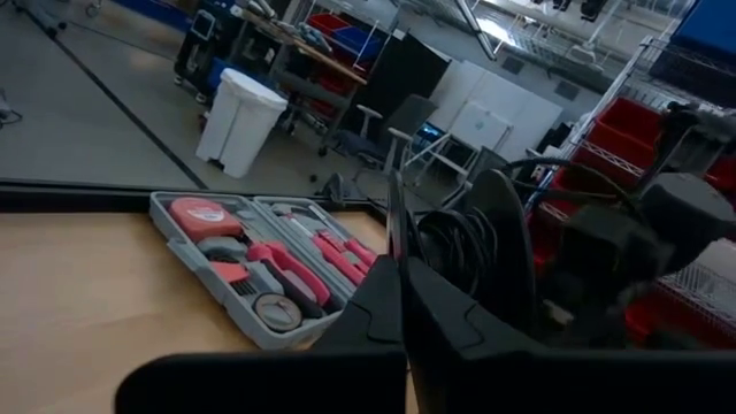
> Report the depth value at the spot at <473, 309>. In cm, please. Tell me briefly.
Depth: 7 cm.
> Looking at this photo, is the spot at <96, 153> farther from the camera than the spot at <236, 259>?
Yes.
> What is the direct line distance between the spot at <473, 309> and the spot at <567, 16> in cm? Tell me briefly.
The distance is about 504 cm.
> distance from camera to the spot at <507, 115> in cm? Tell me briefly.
Maybe 457 cm.
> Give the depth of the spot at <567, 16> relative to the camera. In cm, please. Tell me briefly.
Maybe 408 cm.
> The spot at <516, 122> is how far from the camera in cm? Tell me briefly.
Estimated at 451 cm.
